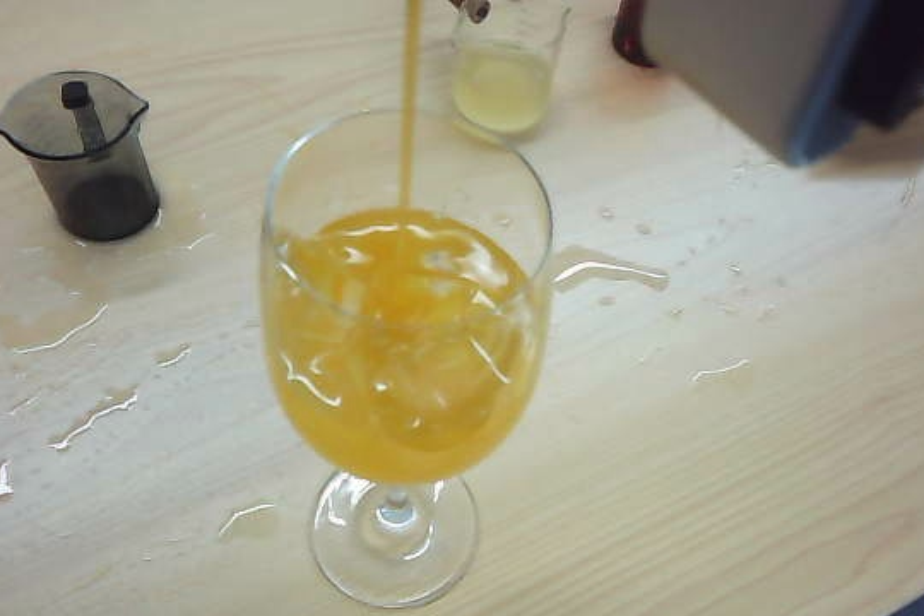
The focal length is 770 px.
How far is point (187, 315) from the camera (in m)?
0.387
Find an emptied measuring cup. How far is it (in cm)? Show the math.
Position in the image: (72, 120)
Edge pixels: (43, 185), (146, 111)
Size in the image = √((146 − 43)² + (185 − 111)²) = 127 px
True size ≈ 6.0 cm
Distance from the camera = focal length × true size / size in the image = 770 × 6.0 / 127 = 36.4 cm
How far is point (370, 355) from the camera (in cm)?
17.4
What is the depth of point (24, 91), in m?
0.370
